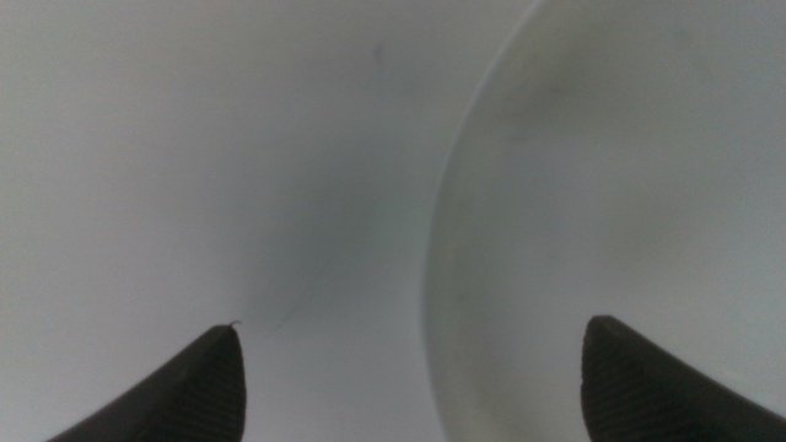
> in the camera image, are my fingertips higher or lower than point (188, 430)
The fingertips are higher in the camera image.
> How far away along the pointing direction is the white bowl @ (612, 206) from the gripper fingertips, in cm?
Along where the gripper points, the separation between its tips and the white bowl @ (612, 206) is 3.1 centimeters.
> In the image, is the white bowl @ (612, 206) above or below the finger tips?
The white bowl @ (612, 206) appears above the finger tips in the image.
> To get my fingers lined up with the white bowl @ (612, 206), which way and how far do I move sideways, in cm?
Seen from the wrist camera, the white bowl @ (612, 206) is offset from the fingertips by 5.0 centimeters to the right.
